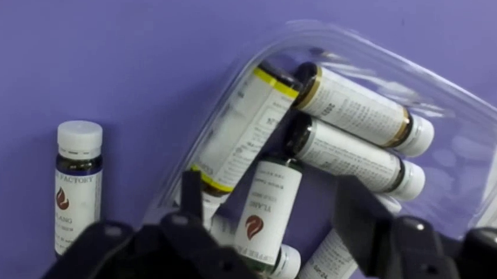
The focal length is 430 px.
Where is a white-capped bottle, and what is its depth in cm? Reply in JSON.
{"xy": [80, 133], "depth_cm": 21.4}
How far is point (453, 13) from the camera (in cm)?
22.2
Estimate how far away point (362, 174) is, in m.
0.227
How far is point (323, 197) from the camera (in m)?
0.256
